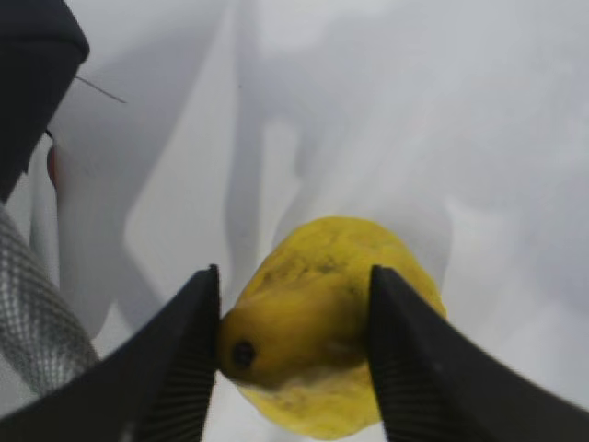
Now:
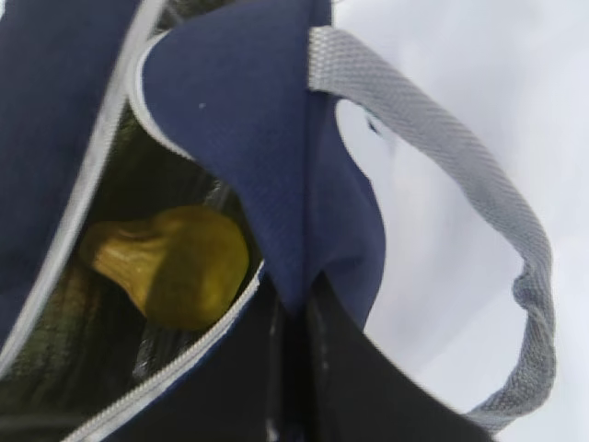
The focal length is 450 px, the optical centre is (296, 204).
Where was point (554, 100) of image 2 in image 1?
out of view
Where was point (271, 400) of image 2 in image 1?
on the gripper
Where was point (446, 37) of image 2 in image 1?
out of view
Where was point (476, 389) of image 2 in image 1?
out of view
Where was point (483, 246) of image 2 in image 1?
out of view
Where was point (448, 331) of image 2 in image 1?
out of view
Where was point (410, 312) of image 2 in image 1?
out of view
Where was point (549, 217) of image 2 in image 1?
out of view
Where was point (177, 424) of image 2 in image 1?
on the gripper
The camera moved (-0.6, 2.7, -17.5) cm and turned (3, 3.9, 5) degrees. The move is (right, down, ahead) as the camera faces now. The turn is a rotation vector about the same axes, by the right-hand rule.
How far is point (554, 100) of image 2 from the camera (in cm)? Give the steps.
Match in image 1: out of view, so can't triangulate
Estimated depth ≈ 35.7 cm
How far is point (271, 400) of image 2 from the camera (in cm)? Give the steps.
Match in image 1: it moves with the camera, so can't triangulate
Estimated depth ≈ 6.6 cm
